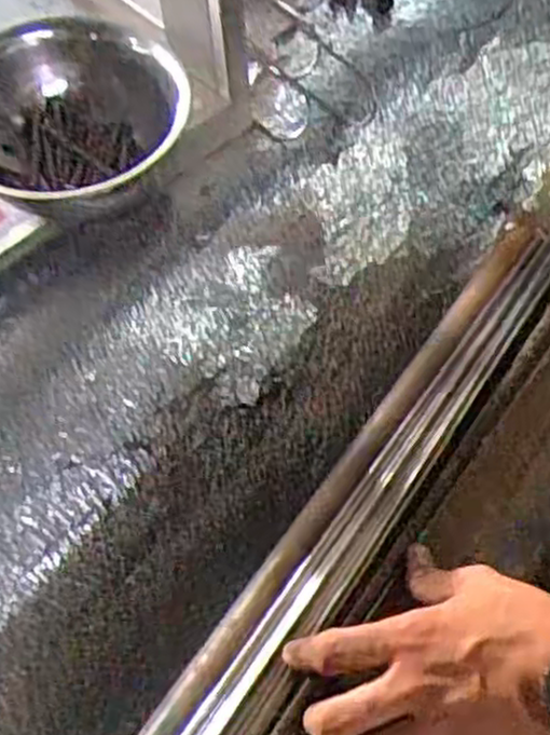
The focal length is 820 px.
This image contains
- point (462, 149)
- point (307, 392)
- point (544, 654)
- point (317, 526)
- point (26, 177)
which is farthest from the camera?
point (462, 149)

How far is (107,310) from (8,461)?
117 mm

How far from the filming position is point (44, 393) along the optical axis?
0.532 meters

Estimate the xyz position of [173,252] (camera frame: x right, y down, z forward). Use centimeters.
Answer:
(-7.0, -7.9, 57.8)

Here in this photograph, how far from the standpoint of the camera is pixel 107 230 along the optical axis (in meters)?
0.561

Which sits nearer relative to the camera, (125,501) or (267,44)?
(125,501)

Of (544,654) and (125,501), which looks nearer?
(544,654)

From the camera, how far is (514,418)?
1.670 feet

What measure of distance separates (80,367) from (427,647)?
0.293m

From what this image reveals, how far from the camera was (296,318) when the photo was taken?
2.033 feet

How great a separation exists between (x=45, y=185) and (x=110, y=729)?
353 mm

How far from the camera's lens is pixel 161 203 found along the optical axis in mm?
581

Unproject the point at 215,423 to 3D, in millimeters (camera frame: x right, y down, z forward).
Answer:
(-42, 40, 588)

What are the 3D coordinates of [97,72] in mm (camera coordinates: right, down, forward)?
(-114, -189, 552)

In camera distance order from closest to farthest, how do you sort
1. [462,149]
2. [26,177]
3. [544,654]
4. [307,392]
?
[544,654], [26,177], [307,392], [462,149]

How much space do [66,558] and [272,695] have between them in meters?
0.181

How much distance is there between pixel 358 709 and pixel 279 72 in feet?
1.556

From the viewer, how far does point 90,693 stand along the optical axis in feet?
1.727

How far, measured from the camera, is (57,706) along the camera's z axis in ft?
1.695

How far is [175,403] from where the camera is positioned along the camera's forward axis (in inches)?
22.57

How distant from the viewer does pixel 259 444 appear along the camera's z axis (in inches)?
23.67

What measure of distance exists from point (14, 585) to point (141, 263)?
0.739 ft

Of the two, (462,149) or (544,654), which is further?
(462,149)
